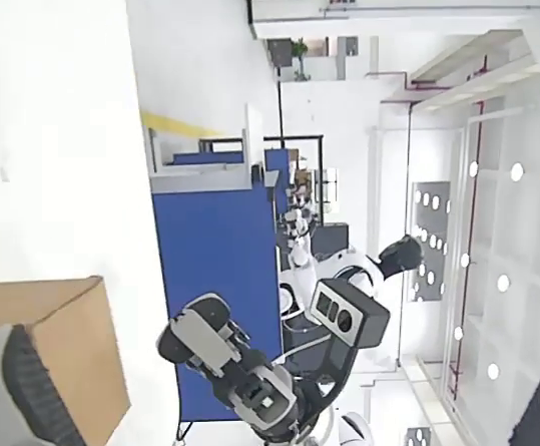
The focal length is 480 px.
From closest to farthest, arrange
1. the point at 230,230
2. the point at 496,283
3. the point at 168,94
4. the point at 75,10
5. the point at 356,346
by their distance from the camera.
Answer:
the point at 356,346 < the point at 75,10 < the point at 230,230 < the point at 168,94 < the point at 496,283

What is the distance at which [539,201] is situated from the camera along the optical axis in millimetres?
6247

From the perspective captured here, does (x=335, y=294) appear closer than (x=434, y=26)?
Yes

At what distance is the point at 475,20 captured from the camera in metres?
5.801

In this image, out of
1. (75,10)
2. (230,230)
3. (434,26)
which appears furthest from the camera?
(434,26)

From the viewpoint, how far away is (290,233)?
2306 millimetres

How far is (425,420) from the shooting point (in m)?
6.532

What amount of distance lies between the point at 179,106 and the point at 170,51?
13.22 inches

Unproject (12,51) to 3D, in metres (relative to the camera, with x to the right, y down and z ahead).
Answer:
(-0.171, -0.112, 0.356)

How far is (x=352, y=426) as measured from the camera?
0.449 meters

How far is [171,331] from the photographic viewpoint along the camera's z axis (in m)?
0.333

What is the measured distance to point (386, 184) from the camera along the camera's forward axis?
289.99 inches

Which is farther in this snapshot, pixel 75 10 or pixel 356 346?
pixel 75 10

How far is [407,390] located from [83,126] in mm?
7086

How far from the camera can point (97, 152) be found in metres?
0.478

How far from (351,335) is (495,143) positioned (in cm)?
772.2

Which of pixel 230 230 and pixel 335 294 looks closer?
pixel 335 294

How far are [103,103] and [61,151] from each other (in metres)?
0.111

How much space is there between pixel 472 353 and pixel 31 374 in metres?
8.051

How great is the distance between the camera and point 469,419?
698.5 cm

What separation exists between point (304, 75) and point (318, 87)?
27.1cm

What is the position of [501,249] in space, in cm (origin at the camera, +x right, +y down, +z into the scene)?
(335.4, 34.1, 687.3)

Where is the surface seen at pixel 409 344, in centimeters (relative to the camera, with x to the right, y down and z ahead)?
(217.8, 184.5, 720.8)
